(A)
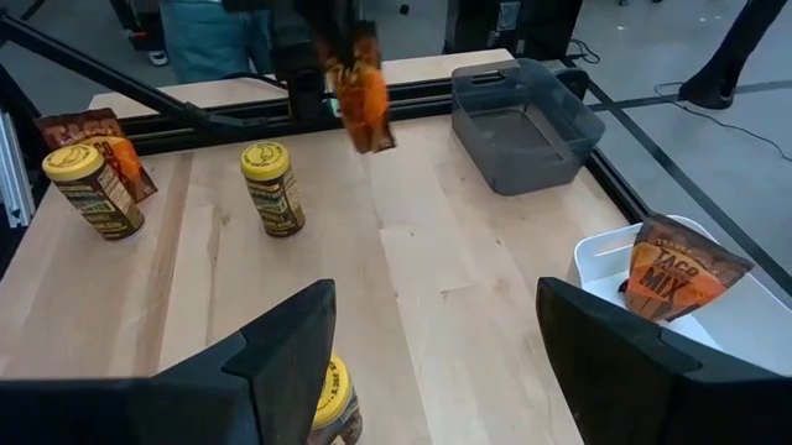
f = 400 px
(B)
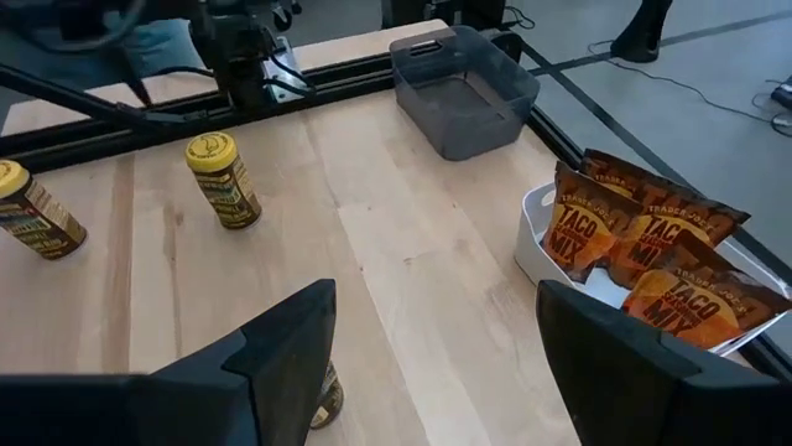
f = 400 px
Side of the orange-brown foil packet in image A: right.
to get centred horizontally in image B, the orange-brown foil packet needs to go left.
